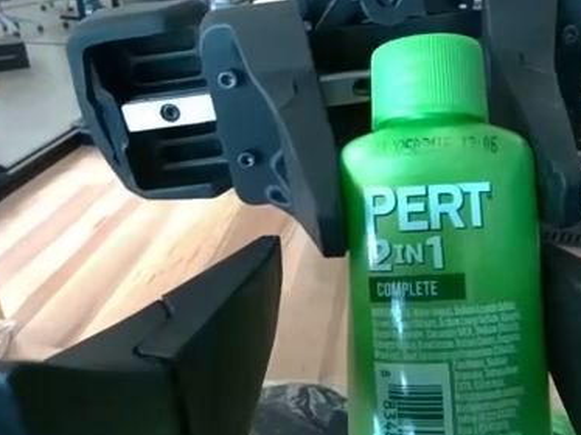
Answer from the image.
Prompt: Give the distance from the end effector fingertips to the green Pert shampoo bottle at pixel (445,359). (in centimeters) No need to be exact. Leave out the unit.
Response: 3

